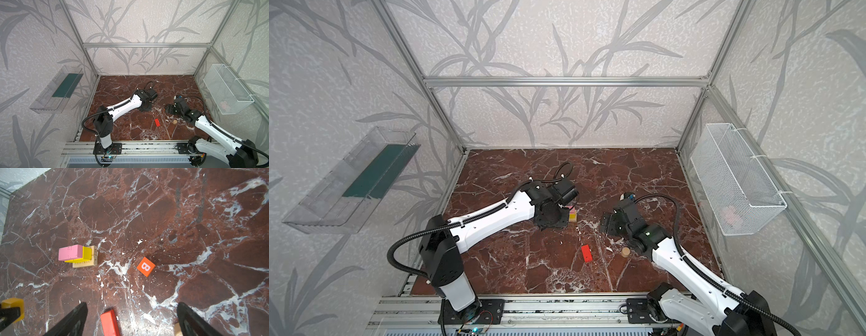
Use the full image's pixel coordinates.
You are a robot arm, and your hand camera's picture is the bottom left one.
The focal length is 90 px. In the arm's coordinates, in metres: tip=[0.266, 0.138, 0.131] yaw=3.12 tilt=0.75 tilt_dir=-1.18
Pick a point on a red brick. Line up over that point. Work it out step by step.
Red brick: at (110, 323)
Spot straight below the gripper: (150, 288)
Offset right in the picture ≈ -0.089 m
Offset up in the picture ≈ -0.070 m
Picture right, in the arm's axes = (cos(yaw), sin(yaw)) = (cos(3.12), sin(3.12)) = (-1.000, 0.022)
Picture up, in the arm's axes = (-sin(yaw), cos(yaw)) = (-0.022, -1.000)
Move = offset right × picture right + offset up × picture up = -0.089 × (-1.000, 0.022) + (-0.070) × (-0.022, -1.000) = (0.091, 0.068) m
New position = tip + move = (0.266, 0.138) + (0.091, 0.068) = (0.357, 0.206) m
Distance to move = √(0.091² + 0.068²) = 0.114 m
Lined up to begin with (within 0.02 m)? 0.114 ≥ 0.02, so no
